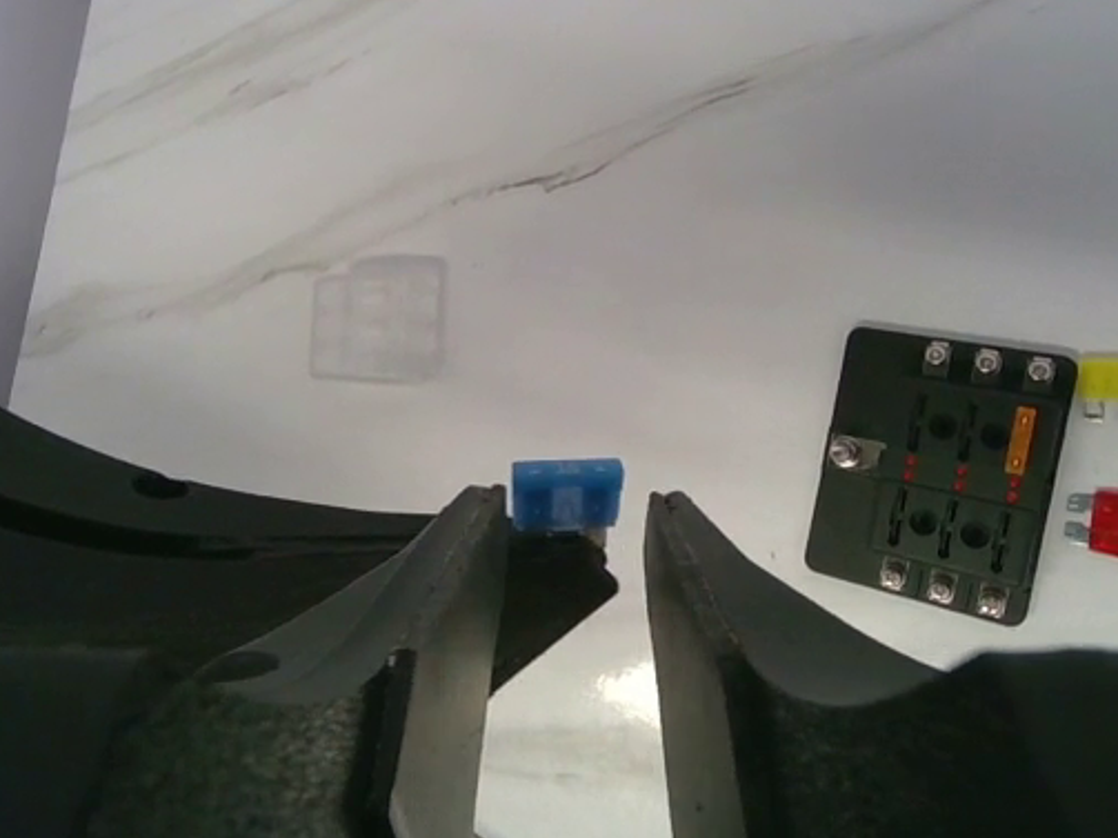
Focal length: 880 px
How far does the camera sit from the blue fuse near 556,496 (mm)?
144 mm

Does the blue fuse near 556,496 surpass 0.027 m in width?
No

